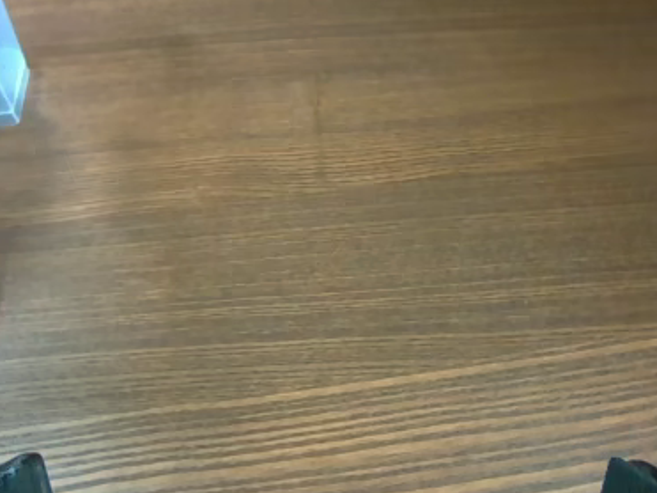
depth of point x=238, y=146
14.0 in
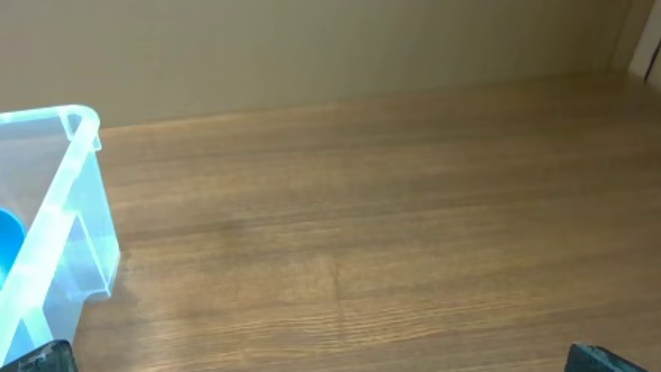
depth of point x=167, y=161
22.8 in
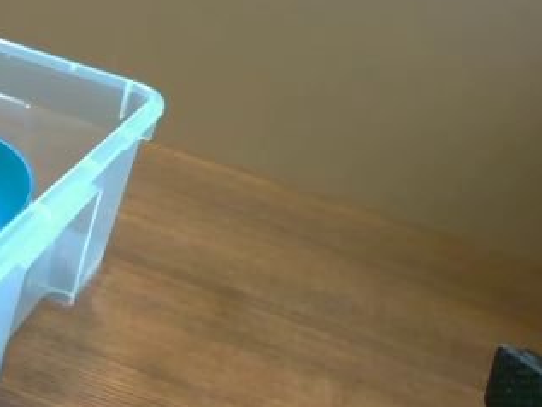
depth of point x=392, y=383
15.9 in
